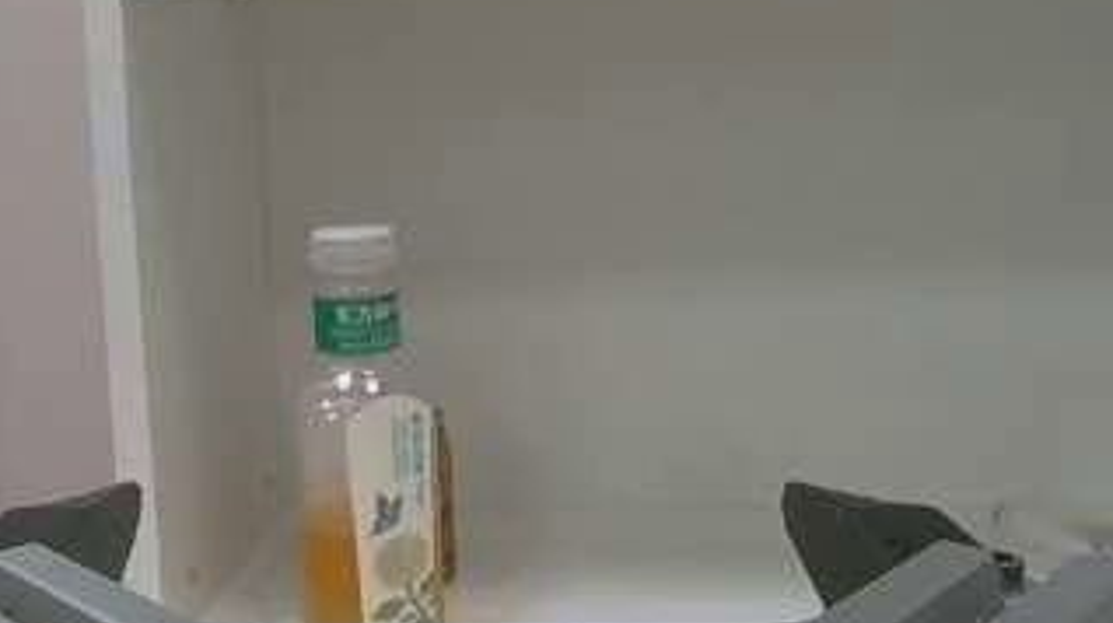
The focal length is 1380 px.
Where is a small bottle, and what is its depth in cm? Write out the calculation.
Location: (369, 435)
Opposite edges: (302, 428), (435, 425)
Size in the image = sqrt((435 - 302)**2 + (428 - 425)**2) = 133 px
Real size ~ 6.2 cm
Distance = focal length * real size / size in the image = 1380 * 6.2 / 133 = 64.3 cm
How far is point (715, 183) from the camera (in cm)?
82.9
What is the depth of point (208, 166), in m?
0.750
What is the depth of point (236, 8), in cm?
81.1
